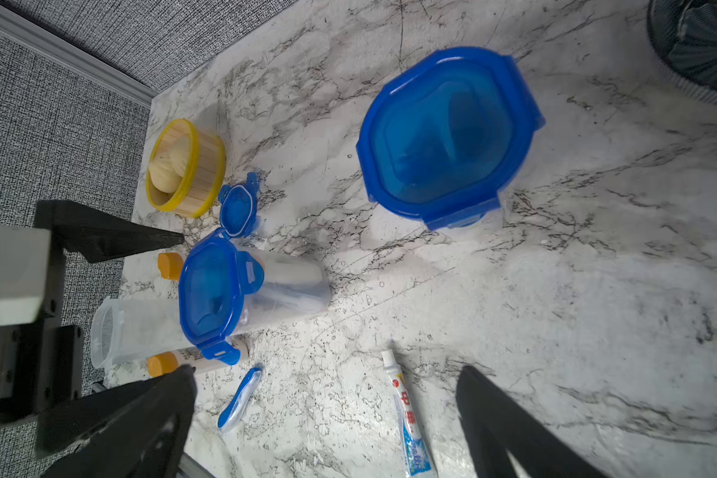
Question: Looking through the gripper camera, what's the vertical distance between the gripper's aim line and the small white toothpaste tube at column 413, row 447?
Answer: You need 17.7cm down.

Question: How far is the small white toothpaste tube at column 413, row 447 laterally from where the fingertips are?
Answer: That's 7.5cm right.

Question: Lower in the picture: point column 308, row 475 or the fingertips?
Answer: Point column 308, row 475 is lower in the picture.

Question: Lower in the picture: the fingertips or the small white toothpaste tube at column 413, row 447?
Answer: The small white toothpaste tube at column 413, row 447 is lower in the picture.

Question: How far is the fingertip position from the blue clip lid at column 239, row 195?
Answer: Something like 40.8cm.

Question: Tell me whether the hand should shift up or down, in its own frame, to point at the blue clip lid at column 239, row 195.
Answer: It's down in the gripper's frame.

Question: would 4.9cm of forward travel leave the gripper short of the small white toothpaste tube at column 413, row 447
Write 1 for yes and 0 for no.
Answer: 1

